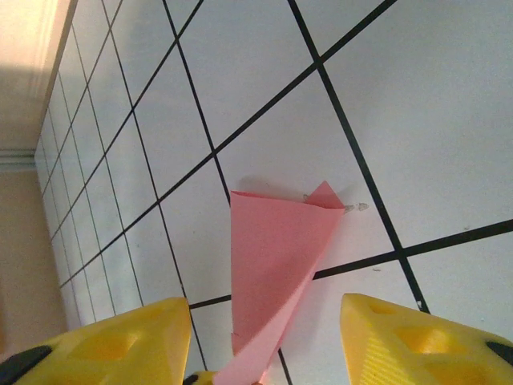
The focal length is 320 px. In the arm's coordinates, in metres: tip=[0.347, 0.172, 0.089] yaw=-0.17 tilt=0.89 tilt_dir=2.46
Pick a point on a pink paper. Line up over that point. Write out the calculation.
Pink paper: pixel (280, 237)
Where the gripper would land: (384, 260)
Gap right in the picture ≈ -0.059 m
Gap up in the picture ≈ 0.004 m
Picture right, in the arm's axes = (cos(yaw), sin(yaw)) = (cos(-0.17), sin(-0.17)) = (0.986, -0.169)
Picture up, in the arm's axes = (-sin(yaw), cos(yaw)) = (0.169, 0.986)
Move = gap right · picture right + gap up · picture up = -0.059 · (0.986, -0.169) + 0.004 · (0.169, 0.986) = (-0.057, 0.014) m
Target = tip + move = (0.347, 0.172) + (-0.057, 0.014) = (0.290, 0.186) m
Length of the move = √((-0.057)² + 0.014²) = 0.059 m
Lined up before moving (within 0.02 m)? 0.059 ≥ 0.02, so no
